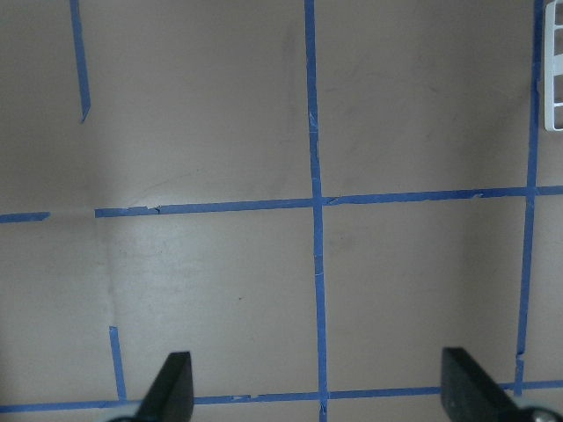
Tell me the distance between the camera and pixel (332,84). Reply in plain English. Answer: 17.0 inches, roughly.
Tell me the distance between the camera and pixel (250,120). Reply in plain English. Answer: 17.3 inches, roughly.
Tell me the distance between the camera and pixel (130,404). Reply in plain English. Answer: 19.6 inches, roughly.
Tell me the distance between the camera and pixel (508,325). Reply in plain English. Answer: 18.9 inches, roughly.
Tell me the distance between the camera and pixel (301,254). Reply in plain English. Answer: 18.3 inches, roughly.
Tell me the distance between the camera and pixel (541,162). Reply in plain English. Answer: 17.6 inches, roughly.
Estimate how far from the lens pixel (199,228) is. Reply in plain English. Answer: I'd estimate 18.1 inches.
Please compute the straight-line distance between pixel (541,162) and pixel (508,325). Reply in plain English. Answer: My estimate is 7.6 inches.
